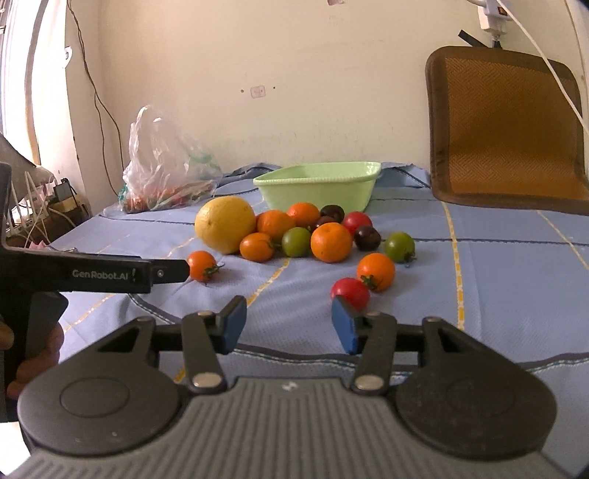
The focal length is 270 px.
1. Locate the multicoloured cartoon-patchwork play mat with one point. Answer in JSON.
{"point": null}
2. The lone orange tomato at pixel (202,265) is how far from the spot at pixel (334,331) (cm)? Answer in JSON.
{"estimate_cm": 13.2}
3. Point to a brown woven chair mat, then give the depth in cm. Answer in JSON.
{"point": [508, 129], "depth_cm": 34.7}
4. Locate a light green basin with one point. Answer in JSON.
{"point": [318, 184]}
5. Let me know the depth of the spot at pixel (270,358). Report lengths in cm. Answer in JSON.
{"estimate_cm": 15.1}
